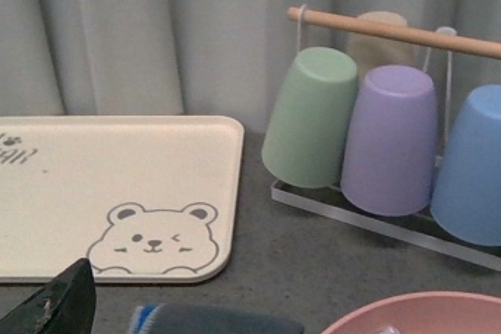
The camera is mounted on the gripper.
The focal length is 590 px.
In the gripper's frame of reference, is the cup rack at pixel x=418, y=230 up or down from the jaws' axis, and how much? down by 258 millimeters
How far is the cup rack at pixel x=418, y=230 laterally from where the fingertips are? right by 119 millimeters
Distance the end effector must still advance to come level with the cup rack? 336 millimeters
